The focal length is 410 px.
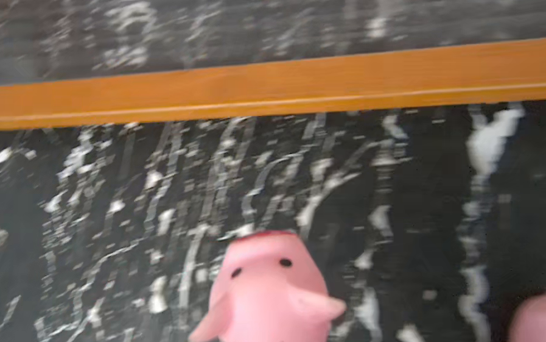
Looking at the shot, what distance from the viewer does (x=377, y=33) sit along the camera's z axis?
0.183 metres

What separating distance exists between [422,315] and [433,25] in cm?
11.5

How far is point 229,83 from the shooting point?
176 millimetres

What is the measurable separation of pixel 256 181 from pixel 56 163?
10.9cm

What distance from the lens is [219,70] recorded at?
179 mm

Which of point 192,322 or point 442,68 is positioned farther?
point 192,322

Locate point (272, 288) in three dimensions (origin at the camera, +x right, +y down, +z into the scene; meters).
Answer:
(0.000, 0.023, 0.088)

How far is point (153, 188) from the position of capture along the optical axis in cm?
19.8

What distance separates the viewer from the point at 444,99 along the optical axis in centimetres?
15.3

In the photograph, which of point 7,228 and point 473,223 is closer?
point 473,223

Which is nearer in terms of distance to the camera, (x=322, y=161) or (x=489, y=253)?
(x=489, y=253)

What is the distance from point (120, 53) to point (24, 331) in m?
0.134

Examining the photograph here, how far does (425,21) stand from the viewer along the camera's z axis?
178mm

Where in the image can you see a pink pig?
(272,310)

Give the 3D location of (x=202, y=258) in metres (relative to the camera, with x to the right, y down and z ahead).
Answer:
(-0.031, 0.036, 0.184)

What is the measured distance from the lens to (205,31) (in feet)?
0.682

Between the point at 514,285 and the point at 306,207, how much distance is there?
84mm

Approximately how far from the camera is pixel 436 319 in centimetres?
15.4
